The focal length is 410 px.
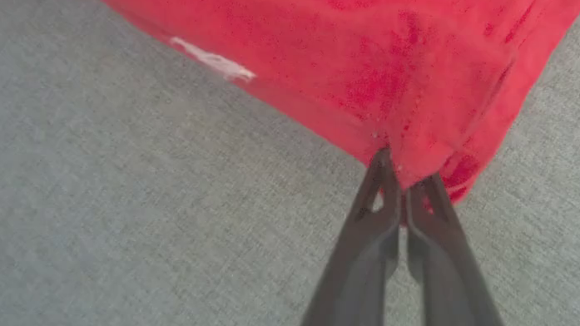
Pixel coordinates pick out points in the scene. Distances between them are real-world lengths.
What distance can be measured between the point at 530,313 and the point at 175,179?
0.14 metres

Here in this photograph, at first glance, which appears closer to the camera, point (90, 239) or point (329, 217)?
point (329, 217)

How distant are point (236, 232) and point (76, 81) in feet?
0.30

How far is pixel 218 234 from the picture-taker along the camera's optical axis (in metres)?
0.16

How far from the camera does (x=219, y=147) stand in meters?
0.17

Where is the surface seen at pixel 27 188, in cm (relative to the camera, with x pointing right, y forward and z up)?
(-10.1, 18.7, -0.9)

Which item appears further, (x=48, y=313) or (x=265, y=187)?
(x=48, y=313)

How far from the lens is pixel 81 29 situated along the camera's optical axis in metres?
0.19

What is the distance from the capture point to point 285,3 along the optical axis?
152 millimetres

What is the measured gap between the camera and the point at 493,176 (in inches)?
5.40

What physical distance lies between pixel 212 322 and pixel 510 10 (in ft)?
0.51

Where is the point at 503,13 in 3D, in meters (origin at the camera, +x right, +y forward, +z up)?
(0.077, 0.134, 0.055)

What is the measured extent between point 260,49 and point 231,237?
7.0 centimetres

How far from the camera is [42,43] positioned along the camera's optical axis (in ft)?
0.62

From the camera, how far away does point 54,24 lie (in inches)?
7.46

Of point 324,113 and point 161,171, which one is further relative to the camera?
point 161,171

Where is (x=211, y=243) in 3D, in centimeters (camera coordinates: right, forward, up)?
(-2.7, 16.3, -2.9)

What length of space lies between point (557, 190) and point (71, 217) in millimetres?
183

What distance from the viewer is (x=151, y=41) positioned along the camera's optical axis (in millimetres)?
176

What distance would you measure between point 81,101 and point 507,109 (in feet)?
0.55

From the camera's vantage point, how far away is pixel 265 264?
0.514 ft
